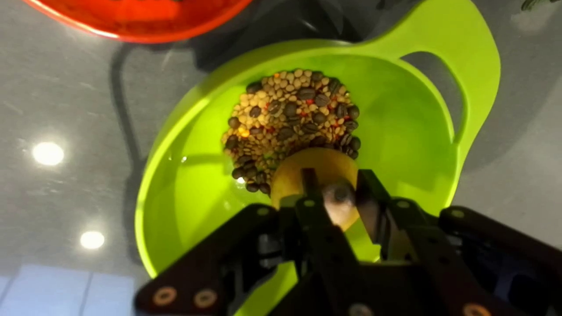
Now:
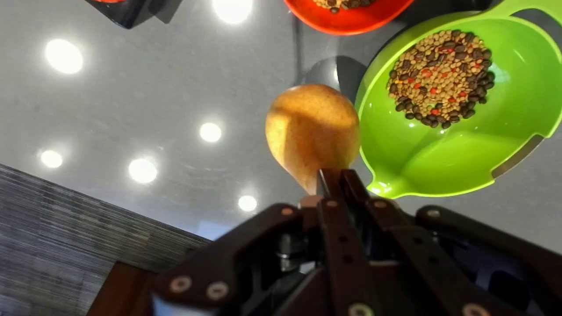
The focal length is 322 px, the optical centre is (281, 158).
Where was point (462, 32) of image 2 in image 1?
[326, 77]
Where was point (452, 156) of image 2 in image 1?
hidden
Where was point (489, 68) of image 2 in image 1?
[354, 131]
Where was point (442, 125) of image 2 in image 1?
hidden
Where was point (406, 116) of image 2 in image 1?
[248, 187]
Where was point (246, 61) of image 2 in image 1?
out of view
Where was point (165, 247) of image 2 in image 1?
out of view
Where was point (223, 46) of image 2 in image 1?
out of view
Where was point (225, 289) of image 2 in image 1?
on the gripper
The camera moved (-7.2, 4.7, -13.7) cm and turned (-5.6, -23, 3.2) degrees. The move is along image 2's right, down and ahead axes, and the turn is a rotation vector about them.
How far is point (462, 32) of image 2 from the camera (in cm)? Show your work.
Same point in image 1: (326, 77)
Lens distortion: small
Without the rotation = (326, 77) rotated by (5.6, 23, -3.2) degrees = (472, 20)
Parallax in y = 20 - 32 = -12 px
Pixels from centre = 20 - 158 = -138 px
Depth = (focal length × move down - pixels from centre × move ahead) / parallax = (322 × 4.7 - (-138) × (-13.7)) / (-12) = (1513.4 - 1890.6) / (-12) = -377.2 / (-12) = 31.4 cm
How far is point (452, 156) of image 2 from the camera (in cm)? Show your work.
Same point in image 1: hidden, so can't triangulate
Estimated depth ≈ 38.0 cm
